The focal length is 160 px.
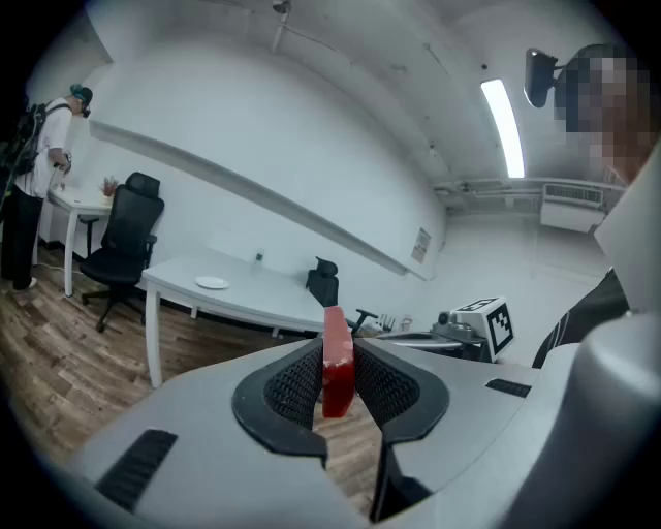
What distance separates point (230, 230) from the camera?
1.346 m

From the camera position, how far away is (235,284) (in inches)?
31.34

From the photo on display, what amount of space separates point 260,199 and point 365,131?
1541mm

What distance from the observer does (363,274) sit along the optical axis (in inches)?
86.42

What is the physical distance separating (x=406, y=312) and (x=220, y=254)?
10.393ft

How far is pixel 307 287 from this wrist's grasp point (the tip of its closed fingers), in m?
1.396

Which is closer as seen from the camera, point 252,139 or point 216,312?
point 252,139

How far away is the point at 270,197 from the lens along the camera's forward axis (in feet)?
4.766

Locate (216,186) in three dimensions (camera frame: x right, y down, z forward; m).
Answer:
(-1.120, -0.744, 1.191)

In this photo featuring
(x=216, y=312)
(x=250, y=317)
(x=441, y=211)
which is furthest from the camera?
(x=441, y=211)

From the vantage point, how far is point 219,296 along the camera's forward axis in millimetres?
587

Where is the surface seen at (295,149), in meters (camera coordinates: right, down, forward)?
(-0.379, -1.145, 1.324)

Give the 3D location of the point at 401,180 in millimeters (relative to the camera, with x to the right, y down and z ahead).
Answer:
(980, -1232, 2022)

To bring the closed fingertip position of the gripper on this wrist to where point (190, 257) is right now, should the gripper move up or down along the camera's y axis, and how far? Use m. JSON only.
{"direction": "up", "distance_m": 0.097}

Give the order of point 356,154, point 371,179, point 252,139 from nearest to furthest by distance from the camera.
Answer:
point 252,139
point 356,154
point 371,179

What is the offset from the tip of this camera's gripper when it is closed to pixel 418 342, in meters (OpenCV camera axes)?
(0.093, 0.040, 0.052)

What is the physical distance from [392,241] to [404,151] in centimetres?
142.3

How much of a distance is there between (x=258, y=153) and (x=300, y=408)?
170.9cm

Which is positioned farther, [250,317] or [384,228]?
[384,228]

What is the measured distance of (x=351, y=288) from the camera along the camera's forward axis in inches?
84.60

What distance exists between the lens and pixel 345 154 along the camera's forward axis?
156.9cm

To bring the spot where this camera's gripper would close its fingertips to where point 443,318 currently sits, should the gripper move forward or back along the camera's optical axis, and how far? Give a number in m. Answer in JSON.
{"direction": "forward", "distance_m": 0.079}

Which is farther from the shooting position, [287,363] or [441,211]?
[441,211]

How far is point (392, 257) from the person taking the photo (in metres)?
2.207

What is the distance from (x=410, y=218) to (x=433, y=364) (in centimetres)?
258.6

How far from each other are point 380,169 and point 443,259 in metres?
2.154

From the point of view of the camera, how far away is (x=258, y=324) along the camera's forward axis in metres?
1.623
